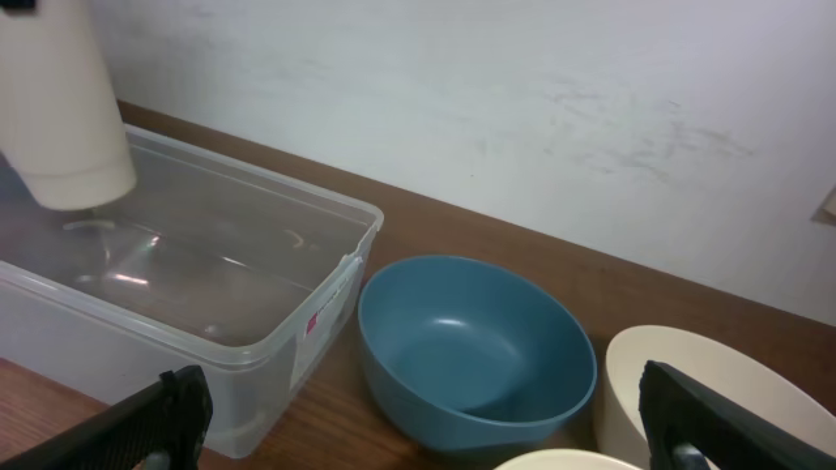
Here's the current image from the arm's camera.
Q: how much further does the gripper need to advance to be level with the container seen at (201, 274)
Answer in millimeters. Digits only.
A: 255
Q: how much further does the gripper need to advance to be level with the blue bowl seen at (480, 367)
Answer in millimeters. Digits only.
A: 201
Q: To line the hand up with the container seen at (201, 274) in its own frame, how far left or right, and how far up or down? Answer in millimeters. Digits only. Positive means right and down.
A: [-192, 119]
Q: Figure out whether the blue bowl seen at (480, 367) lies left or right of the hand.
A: right
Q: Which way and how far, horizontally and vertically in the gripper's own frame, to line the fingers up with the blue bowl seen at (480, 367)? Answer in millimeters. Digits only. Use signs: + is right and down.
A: [53, 175]
